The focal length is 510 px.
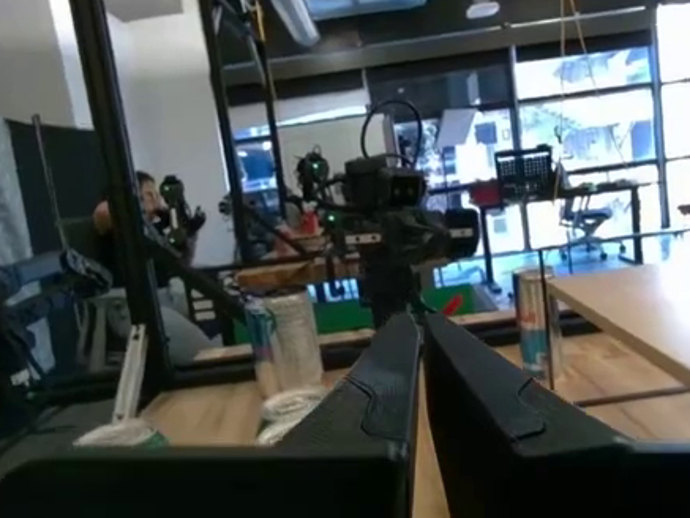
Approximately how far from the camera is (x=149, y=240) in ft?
2.50

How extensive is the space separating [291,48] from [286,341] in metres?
4.21

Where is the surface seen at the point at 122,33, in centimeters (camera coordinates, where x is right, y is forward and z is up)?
(-146.9, 350.1, 149.1)

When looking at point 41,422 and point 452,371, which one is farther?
point 41,422

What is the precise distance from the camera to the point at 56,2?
2914mm

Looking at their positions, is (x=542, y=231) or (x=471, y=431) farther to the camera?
(x=542, y=231)

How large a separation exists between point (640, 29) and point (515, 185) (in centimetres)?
164.0

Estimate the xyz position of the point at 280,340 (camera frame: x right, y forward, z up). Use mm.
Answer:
(-76, 626, -97)

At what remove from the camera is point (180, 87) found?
3515 mm

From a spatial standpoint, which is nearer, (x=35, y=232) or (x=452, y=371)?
(x=452, y=371)

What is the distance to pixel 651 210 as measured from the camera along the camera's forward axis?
160.73 inches

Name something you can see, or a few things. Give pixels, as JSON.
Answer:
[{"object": "person", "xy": [150, 210]}]

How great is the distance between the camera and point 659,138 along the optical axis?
13.308ft

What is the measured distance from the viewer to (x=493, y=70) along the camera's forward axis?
166.91 inches

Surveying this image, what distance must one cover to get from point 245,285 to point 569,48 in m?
3.63

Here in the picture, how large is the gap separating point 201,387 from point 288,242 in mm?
1343

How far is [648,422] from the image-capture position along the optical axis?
48.7 cm

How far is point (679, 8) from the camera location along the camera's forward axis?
154.00 inches
